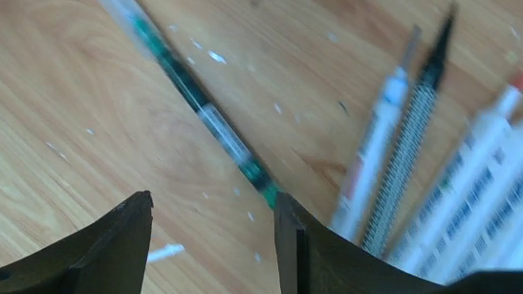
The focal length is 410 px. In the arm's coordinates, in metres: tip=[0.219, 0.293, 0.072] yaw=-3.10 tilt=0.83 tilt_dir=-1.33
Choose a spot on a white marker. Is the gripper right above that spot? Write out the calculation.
White marker: at (490, 128)
Spot straight below the gripper: (239, 181)
Offset right in the image ~ 0.107 m
Offset up in the image ~ 0.027 m
Image right, in the arm's axes = (cos(yaw), sin(yaw)) = (cos(-3.10), sin(-3.10)) = (-0.999, -0.042)
Image up, in the arm's axes = (-sin(yaw), cos(yaw)) = (0.042, -0.999)
Move = offset right * image right + offset up * image up = 0.107 * (-0.999, -0.042) + 0.027 * (0.042, -0.999) = (-0.106, -0.031) m
Goal = tip + move = (0.219, 0.293) + (-0.106, -0.031) = (0.113, 0.262) m
Length of the move = sqrt((-0.106)**2 + (-0.031)**2) = 0.110 m
Lined up (within 0.02 m)? 0.110 >= 0.02, so no
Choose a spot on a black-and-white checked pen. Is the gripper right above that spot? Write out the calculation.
Black-and-white checked pen: at (424, 92)
Spot straight below the gripper: (239, 181)
Offset right in the image ~ 0.082 m
Offset up in the image ~ 0.042 m
Image right, in the arm's axes = (cos(yaw), sin(yaw)) = (cos(-3.10), sin(-3.10)) = (-0.999, -0.042)
Image up, in the arm's axes = (-sin(yaw), cos(yaw)) = (0.042, -0.999)
Move = offset right * image right + offset up * image up = 0.082 * (-0.999, -0.042) + 0.042 * (0.042, -0.999) = (-0.080, -0.045) m
Goal = tip + move = (0.219, 0.293) + (-0.080, -0.045) = (0.139, 0.248) m
Length of the move = sqrt((-0.080)**2 + (-0.045)**2) = 0.092 m
Lined up (within 0.02 m)? 0.092 >= 0.02, so no
